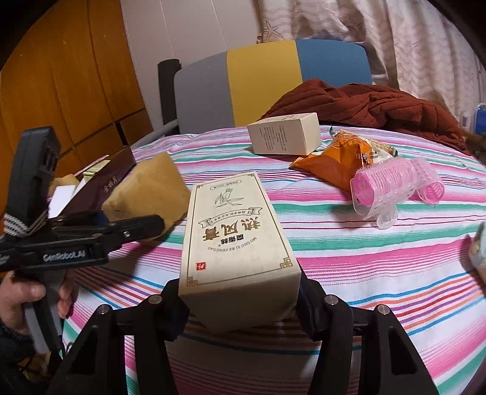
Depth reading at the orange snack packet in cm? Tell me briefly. Looks like 15.4 cm.
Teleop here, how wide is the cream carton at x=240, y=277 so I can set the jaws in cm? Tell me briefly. I'd put it at 5.1 cm.
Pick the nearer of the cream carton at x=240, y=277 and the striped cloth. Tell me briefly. The cream carton, by the look of it.
